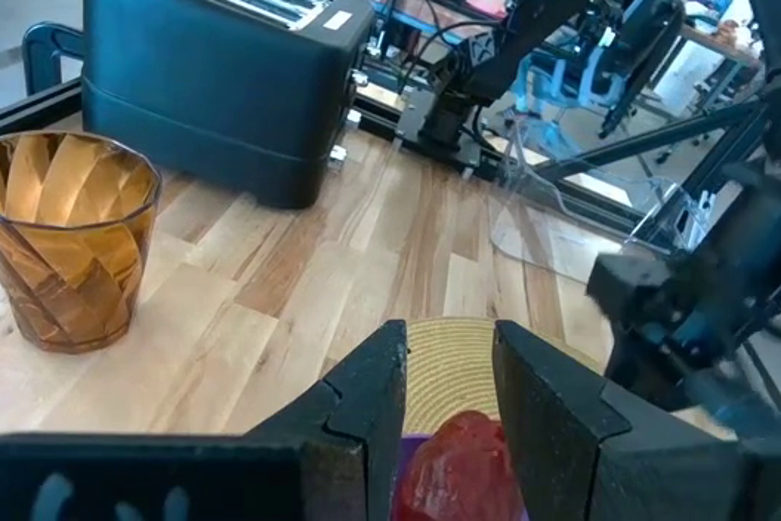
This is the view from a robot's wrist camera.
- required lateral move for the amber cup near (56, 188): left
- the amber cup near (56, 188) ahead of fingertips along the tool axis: 19 cm
